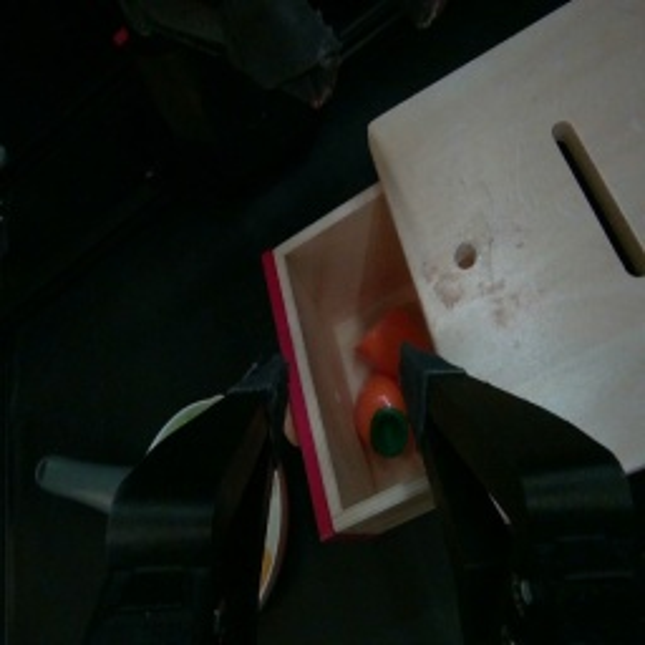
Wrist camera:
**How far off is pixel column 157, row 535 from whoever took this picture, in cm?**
7.0 centimeters or so.

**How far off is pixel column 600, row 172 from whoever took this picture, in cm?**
15.5 centimeters or so.

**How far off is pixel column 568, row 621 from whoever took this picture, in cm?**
6.3 centimeters or so.

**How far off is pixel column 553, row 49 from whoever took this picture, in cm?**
17.8 centimeters or so.

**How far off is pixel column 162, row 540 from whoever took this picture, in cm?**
7.0 centimeters or so.

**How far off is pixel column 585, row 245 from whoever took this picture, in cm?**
14.9 centimeters or so.

